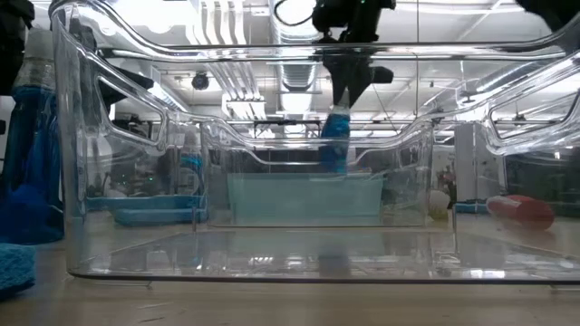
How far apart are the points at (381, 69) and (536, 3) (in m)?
0.243
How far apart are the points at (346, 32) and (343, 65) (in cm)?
8.5
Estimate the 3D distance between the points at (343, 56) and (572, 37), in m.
0.322
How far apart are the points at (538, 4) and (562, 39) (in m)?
0.062
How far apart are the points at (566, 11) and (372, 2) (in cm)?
28.4
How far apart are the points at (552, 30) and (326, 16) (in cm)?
36.6
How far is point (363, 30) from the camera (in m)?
0.549
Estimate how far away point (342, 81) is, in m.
0.559
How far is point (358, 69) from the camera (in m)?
0.592
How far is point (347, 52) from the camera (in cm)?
56.4
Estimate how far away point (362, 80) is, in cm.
58.7
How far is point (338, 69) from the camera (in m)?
0.567
